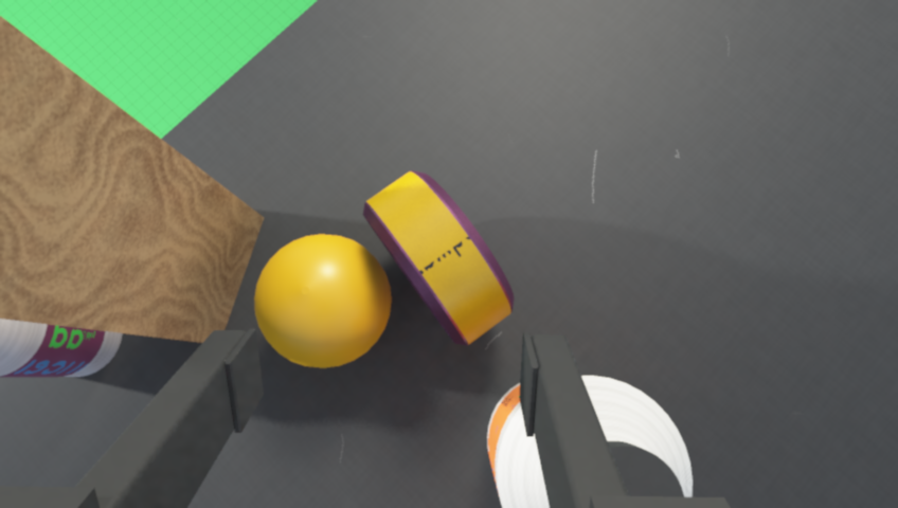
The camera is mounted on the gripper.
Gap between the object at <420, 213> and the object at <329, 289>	0.7 centimeters
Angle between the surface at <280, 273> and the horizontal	29°
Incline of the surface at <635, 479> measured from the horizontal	0°
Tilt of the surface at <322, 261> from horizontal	26°
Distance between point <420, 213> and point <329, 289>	5.5 centimeters
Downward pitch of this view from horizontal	77°
